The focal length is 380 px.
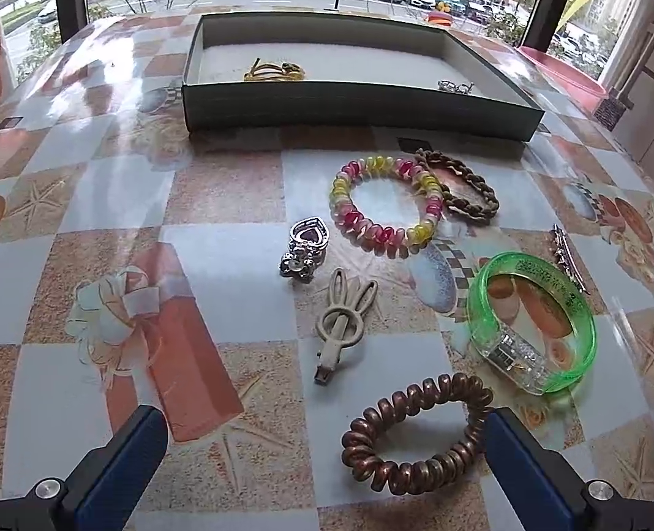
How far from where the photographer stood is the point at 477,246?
237 mm

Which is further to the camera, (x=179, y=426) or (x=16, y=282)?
(x=16, y=282)

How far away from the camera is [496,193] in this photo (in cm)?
28.1

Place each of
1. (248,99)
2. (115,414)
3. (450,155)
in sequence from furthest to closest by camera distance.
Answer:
(450,155)
(248,99)
(115,414)

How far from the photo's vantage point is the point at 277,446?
141 millimetres

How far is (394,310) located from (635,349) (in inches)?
7.55

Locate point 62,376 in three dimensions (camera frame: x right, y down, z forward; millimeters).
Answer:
(-126, 50, 142)

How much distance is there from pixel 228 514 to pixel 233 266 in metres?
0.124

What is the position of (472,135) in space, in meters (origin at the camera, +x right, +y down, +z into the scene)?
(0.142, -0.131, 0.339)

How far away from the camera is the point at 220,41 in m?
0.420

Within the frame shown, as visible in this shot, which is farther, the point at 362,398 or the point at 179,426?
the point at 362,398

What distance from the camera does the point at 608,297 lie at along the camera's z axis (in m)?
0.230

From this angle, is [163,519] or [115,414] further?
[115,414]

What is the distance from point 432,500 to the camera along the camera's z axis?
0.432 feet

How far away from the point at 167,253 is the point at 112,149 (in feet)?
0.441

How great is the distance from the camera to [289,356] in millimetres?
170

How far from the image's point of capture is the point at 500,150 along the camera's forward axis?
33.1 cm

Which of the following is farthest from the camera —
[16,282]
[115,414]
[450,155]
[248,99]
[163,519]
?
[450,155]

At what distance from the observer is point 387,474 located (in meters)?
0.125

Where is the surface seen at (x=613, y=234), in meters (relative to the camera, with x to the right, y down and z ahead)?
(0.271, -0.037, 0.284)

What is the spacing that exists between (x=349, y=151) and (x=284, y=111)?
0.063 meters

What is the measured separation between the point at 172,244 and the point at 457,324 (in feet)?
0.541

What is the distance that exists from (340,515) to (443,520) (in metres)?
0.044
